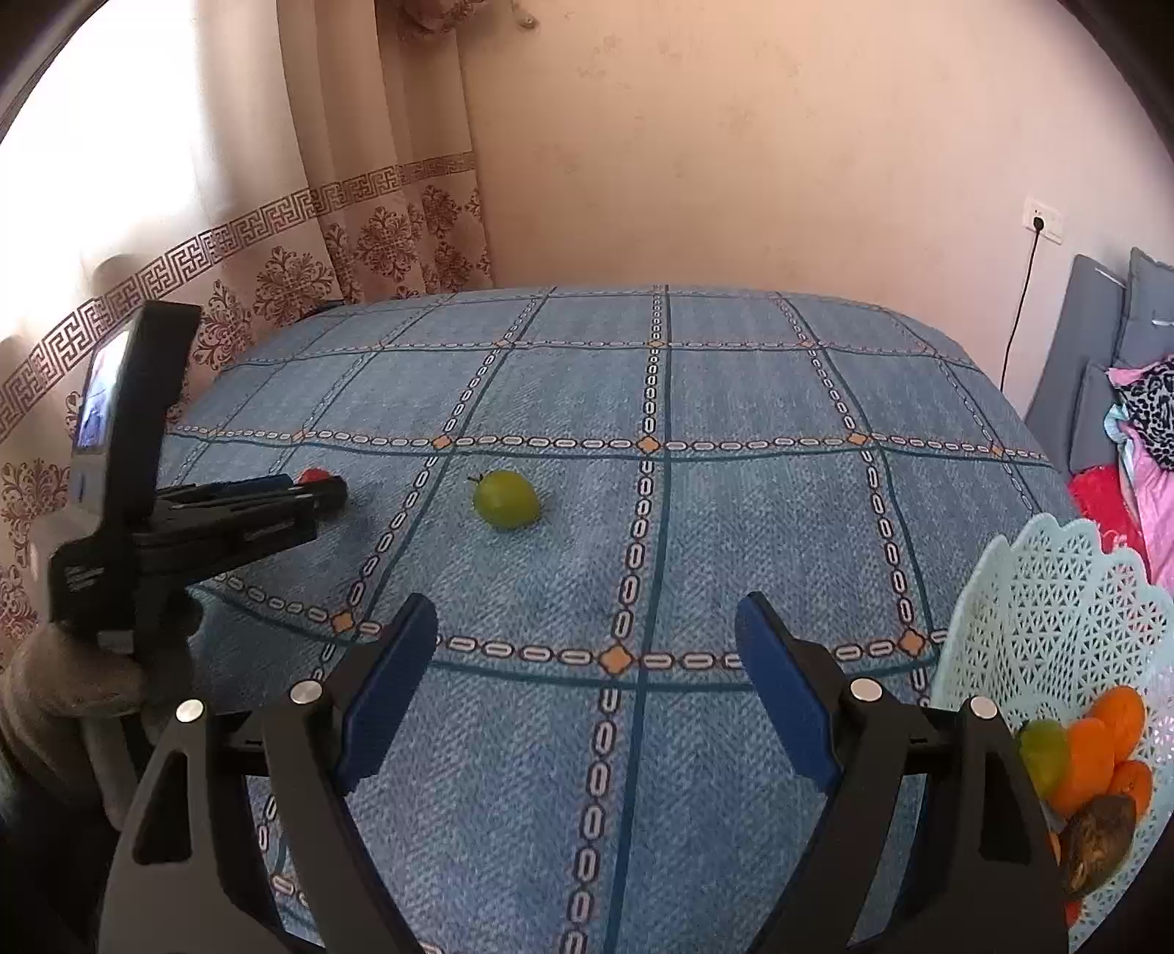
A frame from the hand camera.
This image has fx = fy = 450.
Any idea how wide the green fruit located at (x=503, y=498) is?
30 millimetres
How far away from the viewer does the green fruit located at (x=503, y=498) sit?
204 millimetres
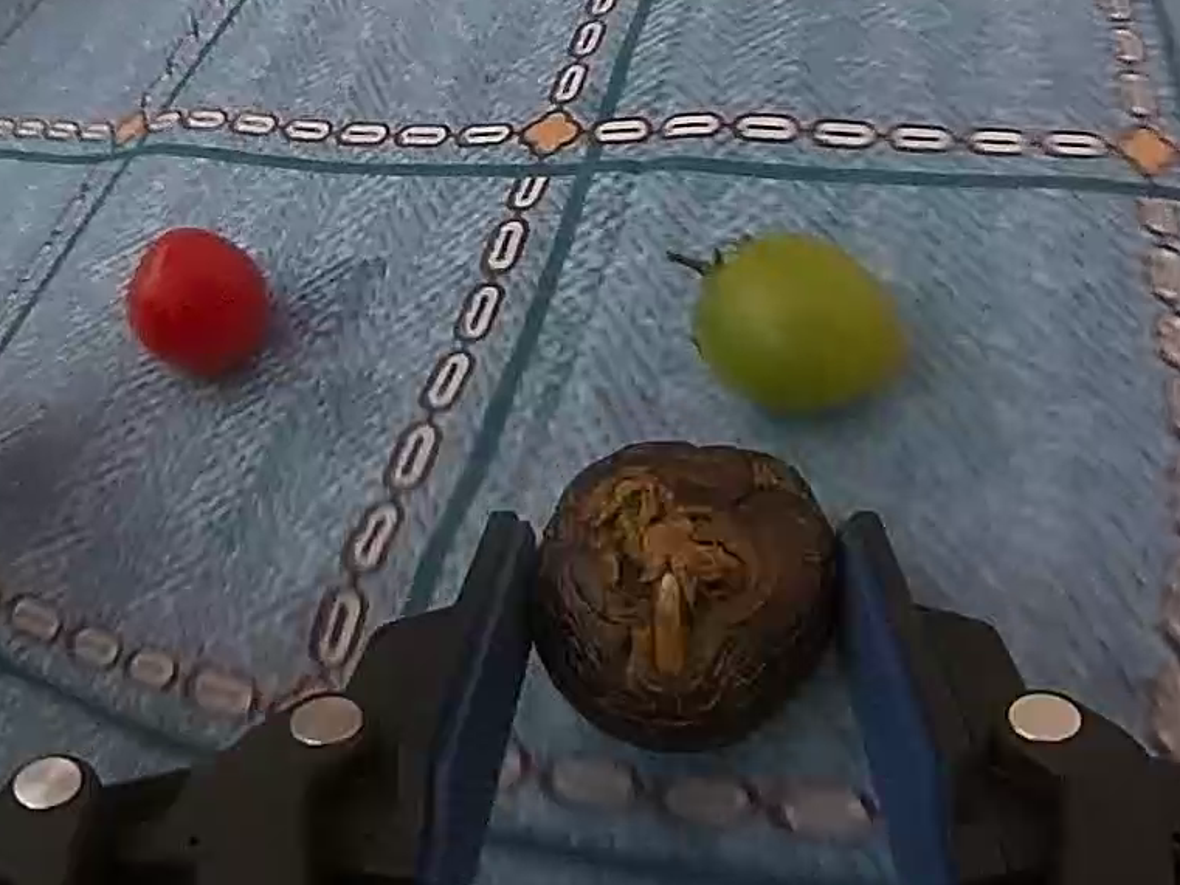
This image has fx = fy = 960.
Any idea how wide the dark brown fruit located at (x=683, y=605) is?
35 millimetres
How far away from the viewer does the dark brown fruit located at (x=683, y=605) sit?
101 millimetres
